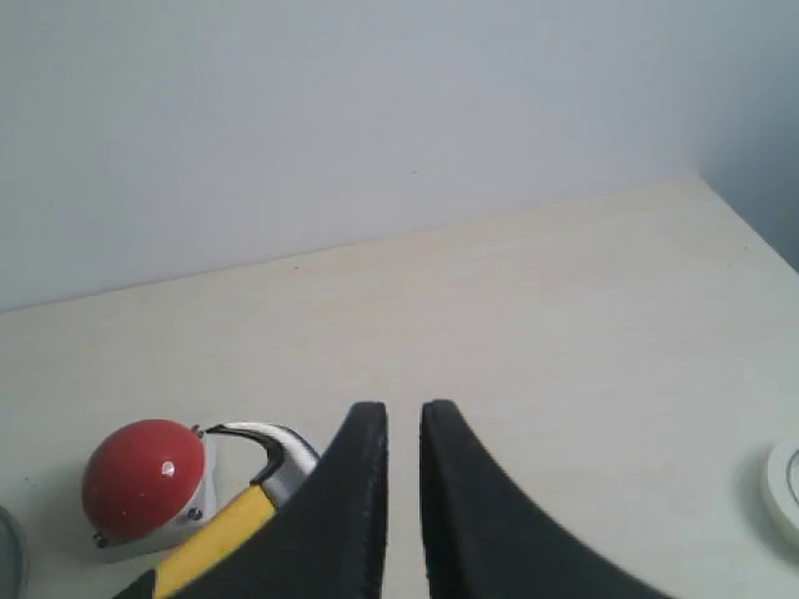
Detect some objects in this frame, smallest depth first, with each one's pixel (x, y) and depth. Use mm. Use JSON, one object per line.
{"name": "white round object", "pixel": [780, 476], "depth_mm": 430}
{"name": "red emergency stop button", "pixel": [145, 472], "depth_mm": 437}

